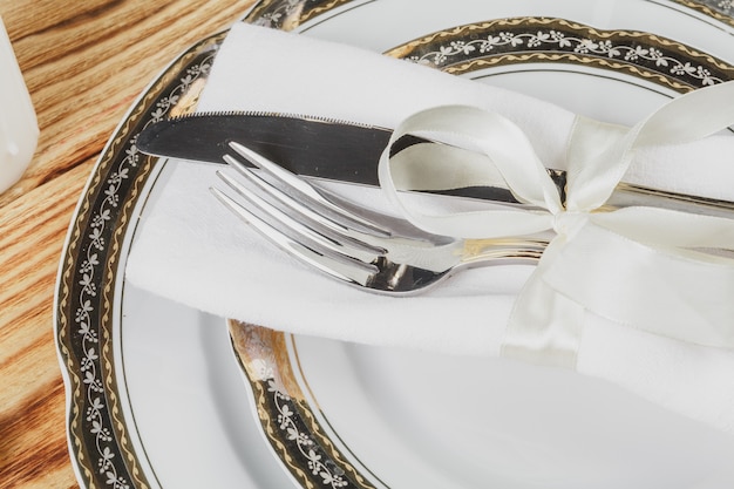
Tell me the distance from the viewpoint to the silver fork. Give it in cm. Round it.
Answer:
35 centimetres.
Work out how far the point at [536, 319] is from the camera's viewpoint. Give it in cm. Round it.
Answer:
33 centimetres.
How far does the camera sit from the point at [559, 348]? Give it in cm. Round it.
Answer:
33 centimetres.
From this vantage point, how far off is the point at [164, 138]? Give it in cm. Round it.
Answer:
36 centimetres.
